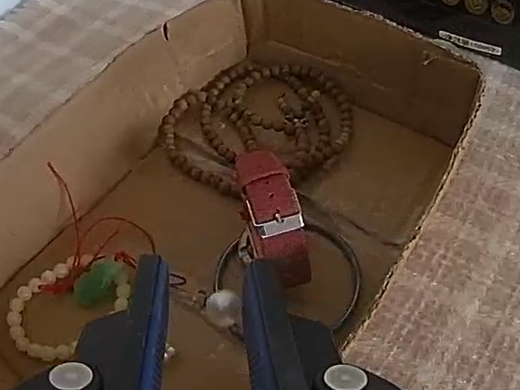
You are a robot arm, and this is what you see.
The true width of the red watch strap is 2.3 cm.
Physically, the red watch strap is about 6.3 cm in length.
